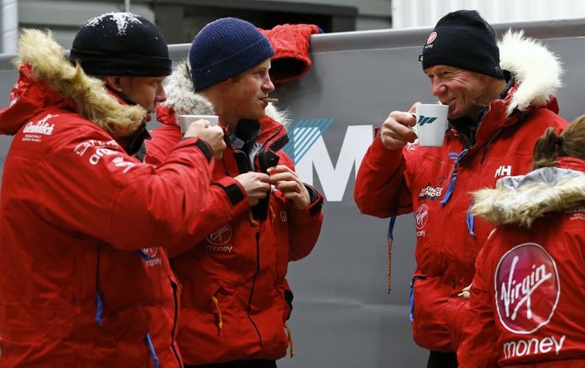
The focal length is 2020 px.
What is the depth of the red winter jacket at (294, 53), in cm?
946.1
